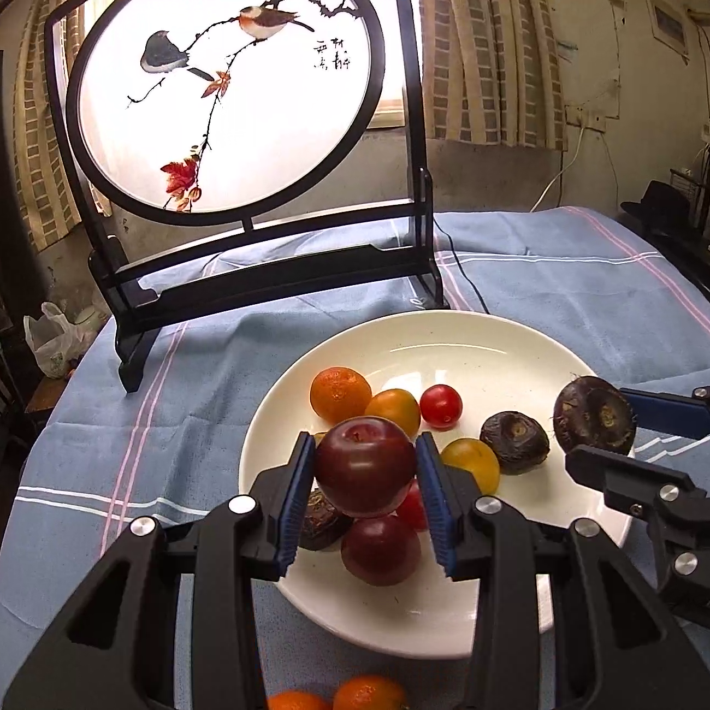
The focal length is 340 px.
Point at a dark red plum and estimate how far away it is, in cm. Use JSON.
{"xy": [364, 467], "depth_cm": 10.6}
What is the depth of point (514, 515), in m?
0.071
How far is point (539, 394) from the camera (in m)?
0.233
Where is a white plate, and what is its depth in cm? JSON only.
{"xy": [505, 349], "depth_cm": 26.0}
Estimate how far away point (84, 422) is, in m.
0.259
